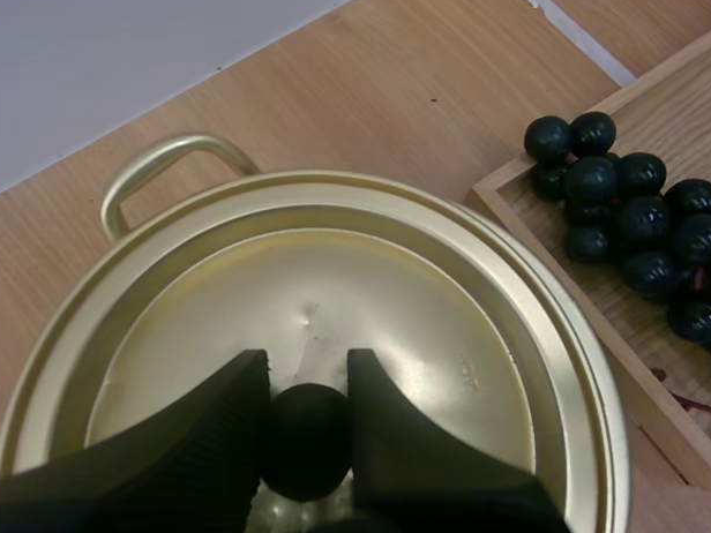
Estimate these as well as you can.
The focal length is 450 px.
The distance from the camera to the point at 122,27 is 0.262 m.
Between the point at 367,227 and the point at 571,268, the one that comes first in depth is the point at 367,227.
From the point at 690,239 to the point at 571,268 it is 0.050 m.
As the crow flies, the point at 100,130 to the point at 367,227 is 0.181 m.
Along the camera's viewing axis, the point at 655,407 is 0.181 m out.
The point at 100,130 has a depth from the camera of 0.242 m.
The distance separating the point at 655,407 and the point at 122,27 is roughly 0.336 m.
